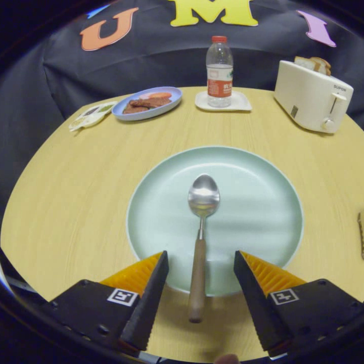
**Question:** closer one? the pale green plate @ <260, 203> / the spoon @ <199, 238>
**Answer:** The spoon is nearer.

**Question:** Tell me the distance between the small packet @ <92, 116> and the spoon @ <199, 238>. Measure in mm.
**Answer:** Somewhere around 521 mm.

**Question:** Depth comparison between the white toaster @ <312, 96> and the surface at <85, 130>: which is farther?
**Answer:** The surface at <85, 130> sits farther back.

**Question:** What is the depth separation between the surface at <206, 191> and the small packet @ <92, 116>, the farther of the two in mm?
**Answer:** The small packet @ <92, 116> sits 226 mm further back.

**Question:** Is the surface at <161, 222> more distant from the camera than 96 mm? Yes or no?
**Answer:** yes

**Question:** Judging from the image, how far is the pale green plate @ <260, 203> from the white toaster @ <312, 96> in mm?
**Answer:** My estimate is 281 mm.

**Question:** The surface at <215, 301> is it farther from camera than the surface at <208, 155>? Yes or no?
**Answer:** no

